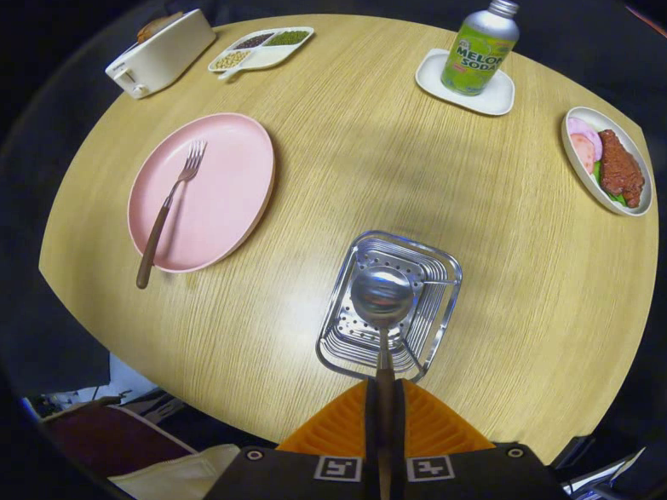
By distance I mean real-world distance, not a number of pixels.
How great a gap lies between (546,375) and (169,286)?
442 mm

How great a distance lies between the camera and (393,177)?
0.27 meters

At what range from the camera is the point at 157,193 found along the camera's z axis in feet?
0.94

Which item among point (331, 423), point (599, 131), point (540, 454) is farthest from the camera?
point (599, 131)

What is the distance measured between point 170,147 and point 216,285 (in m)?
0.20

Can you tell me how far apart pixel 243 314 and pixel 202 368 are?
0.305 feet

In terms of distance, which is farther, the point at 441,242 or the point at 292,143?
the point at 292,143

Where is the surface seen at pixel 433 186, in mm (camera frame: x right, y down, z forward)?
(97, -75, 260)

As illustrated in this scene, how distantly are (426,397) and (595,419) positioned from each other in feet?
1.27

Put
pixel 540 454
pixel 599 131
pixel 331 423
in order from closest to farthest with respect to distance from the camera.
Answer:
pixel 331 423, pixel 540 454, pixel 599 131

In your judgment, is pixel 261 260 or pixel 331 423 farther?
pixel 261 260

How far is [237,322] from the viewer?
261 mm

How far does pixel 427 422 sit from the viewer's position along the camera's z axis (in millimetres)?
84

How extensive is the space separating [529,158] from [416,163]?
5.58 inches

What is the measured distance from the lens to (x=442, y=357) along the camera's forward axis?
0.773ft

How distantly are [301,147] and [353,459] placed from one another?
0.30 metres

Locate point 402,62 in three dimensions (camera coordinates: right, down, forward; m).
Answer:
(0.074, -0.296, 0.288)

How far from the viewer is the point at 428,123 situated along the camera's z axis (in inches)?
10.65

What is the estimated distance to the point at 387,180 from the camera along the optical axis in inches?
10.51

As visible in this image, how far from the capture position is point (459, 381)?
22.9 centimetres

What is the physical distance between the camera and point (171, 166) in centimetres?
28.9

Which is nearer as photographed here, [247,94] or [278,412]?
[278,412]

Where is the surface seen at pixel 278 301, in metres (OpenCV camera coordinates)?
(-0.054, 0.055, 0.261)
